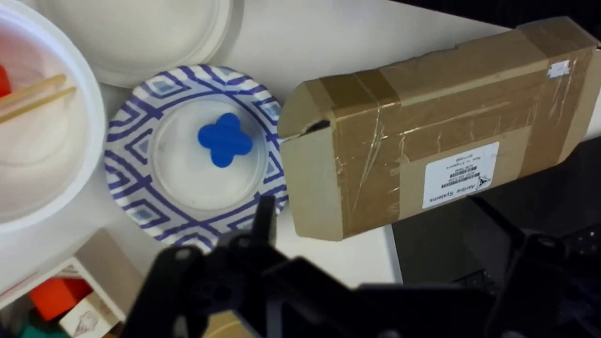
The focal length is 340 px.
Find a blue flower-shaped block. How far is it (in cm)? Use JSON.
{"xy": [225, 140], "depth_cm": 27.8}
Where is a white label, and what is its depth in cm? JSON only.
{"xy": [462, 175], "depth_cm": 31.9}
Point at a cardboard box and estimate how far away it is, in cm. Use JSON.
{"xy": [436, 131], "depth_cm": 28.2}
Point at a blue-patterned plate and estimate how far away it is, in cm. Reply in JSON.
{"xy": [132, 174], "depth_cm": 27.7}
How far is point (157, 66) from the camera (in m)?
0.290
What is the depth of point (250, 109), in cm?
30.5
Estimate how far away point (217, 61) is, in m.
0.308
